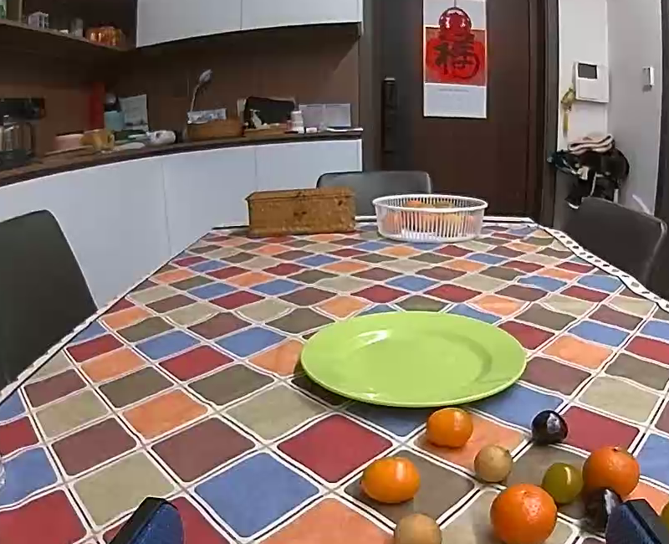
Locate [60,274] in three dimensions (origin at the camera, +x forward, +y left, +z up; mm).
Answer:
(1211, 715, 18)

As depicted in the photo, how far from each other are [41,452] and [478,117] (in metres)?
2.60

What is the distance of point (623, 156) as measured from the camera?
84.43 inches

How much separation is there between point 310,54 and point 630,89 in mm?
1523

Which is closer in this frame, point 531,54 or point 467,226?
point 467,226

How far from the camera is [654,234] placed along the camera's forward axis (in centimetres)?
78.8

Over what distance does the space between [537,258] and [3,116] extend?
1.81 meters

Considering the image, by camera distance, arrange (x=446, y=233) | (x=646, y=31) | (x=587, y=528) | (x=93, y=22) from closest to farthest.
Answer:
1. (x=587, y=528)
2. (x=446, y=233)
3. (x=646, y=31)
4. (x=93, y=22)

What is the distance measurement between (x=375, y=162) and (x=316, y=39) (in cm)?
68.7

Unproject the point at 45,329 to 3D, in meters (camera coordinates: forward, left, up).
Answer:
(1.093, 0.696, -0.109)

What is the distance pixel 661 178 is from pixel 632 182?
0.27m

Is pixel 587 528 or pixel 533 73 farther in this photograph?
pixel 533 73

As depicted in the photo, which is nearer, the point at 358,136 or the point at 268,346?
the point at 268,346

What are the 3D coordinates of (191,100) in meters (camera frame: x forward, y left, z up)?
(2.416, 0.723, 0.867)

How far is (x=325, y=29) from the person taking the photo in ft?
7.05

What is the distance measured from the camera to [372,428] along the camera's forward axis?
40.0 centimetres

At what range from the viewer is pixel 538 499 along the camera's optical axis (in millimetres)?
255

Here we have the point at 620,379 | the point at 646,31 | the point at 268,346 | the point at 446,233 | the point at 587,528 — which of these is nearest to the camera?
the point at 587,528

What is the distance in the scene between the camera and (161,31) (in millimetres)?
2069

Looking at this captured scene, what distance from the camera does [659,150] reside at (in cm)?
183.2

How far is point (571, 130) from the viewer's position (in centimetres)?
237.1

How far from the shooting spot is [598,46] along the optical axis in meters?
2.25

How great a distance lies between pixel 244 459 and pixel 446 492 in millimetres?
153
